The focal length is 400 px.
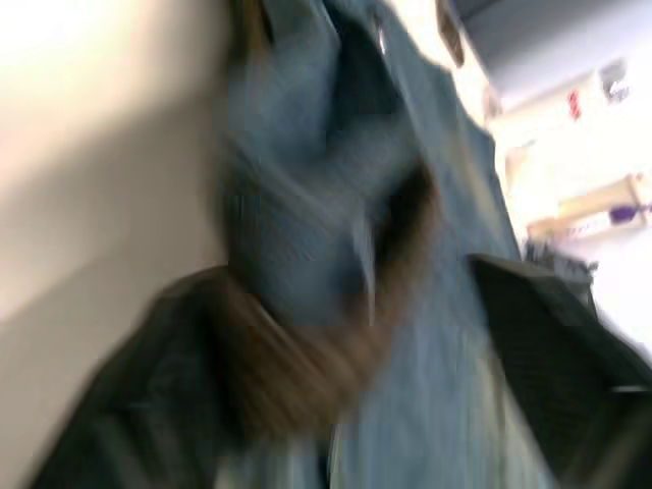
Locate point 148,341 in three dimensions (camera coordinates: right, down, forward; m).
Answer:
(-0.029, 0.016, 0.064)

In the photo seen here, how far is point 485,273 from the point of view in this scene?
88mm

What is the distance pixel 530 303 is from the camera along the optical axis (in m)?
0.075

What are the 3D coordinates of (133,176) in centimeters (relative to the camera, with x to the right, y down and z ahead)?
(-5.5, -1.9, 11.5)

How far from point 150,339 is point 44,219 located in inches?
2.12

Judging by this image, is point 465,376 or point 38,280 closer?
point 38,280

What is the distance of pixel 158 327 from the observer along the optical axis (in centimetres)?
6.7

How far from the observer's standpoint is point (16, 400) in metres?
0.080

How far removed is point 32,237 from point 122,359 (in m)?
0.051

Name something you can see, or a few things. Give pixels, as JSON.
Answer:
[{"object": "belt", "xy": [306, 357]}]

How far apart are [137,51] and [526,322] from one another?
0.455 ft

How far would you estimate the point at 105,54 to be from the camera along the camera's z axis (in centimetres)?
12.1

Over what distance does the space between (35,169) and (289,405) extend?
0.084 meters

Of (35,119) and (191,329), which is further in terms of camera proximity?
(35,119)

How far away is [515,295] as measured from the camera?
3.11 inches

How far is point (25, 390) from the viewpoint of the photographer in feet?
0.268

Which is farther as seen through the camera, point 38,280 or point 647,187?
point 647,187

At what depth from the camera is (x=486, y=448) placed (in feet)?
0.617
